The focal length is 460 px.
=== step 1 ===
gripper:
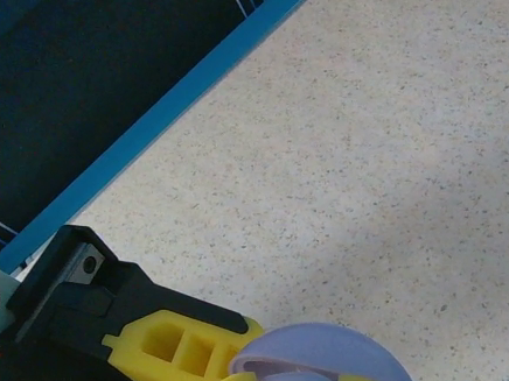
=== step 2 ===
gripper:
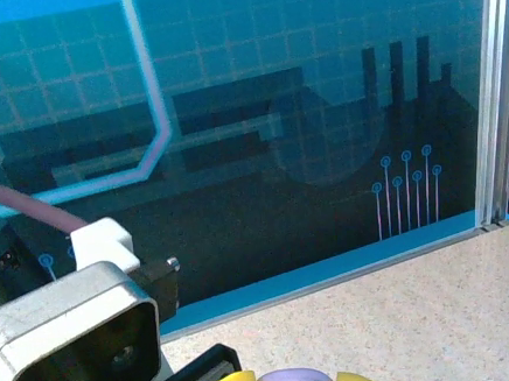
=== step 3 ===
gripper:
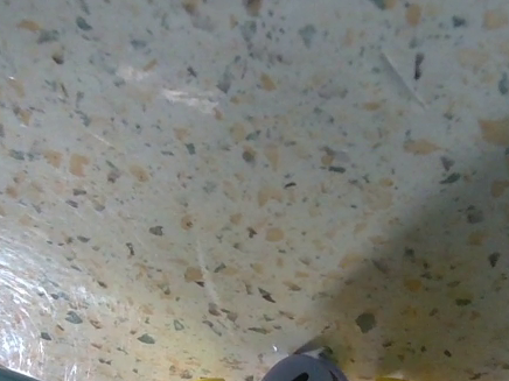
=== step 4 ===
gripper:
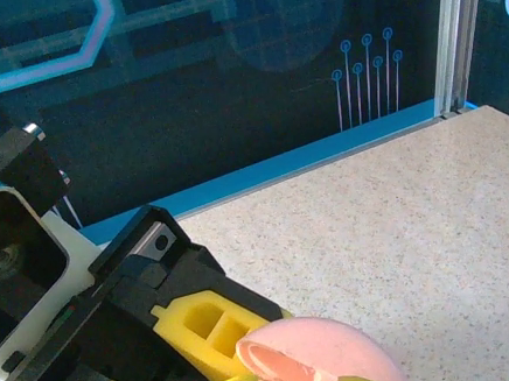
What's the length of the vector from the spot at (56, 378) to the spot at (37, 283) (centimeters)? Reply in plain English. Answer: Estimated: 3.5 cm.
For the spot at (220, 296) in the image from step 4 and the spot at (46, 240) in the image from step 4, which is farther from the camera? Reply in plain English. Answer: The spot at (220, 296) in the image from step 4 is more distant.
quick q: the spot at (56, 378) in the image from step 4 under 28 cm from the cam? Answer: Yep
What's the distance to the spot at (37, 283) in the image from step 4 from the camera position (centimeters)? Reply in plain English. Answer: Depth: 12.1 cm.
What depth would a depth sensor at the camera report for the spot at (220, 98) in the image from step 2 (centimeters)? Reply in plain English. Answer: The depth is 60.4 cm.
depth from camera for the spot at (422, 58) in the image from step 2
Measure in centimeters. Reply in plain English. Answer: The depth is 66.3 cm.
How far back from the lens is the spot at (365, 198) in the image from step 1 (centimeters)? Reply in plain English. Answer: The spot at (365, 198) in the image from step 1 sits about 39.6 cm away.
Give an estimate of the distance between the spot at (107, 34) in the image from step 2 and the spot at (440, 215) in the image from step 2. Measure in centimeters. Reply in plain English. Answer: About 58.1 cm apart.
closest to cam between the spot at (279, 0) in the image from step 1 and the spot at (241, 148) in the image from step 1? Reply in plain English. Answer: The spot at (241, 148) in the image from step 1 is closer.
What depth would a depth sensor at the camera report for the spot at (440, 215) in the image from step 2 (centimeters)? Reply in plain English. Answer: Estimated at 77.1 cm.
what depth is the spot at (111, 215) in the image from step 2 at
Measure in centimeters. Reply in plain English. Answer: The depth is 61.7 cm.
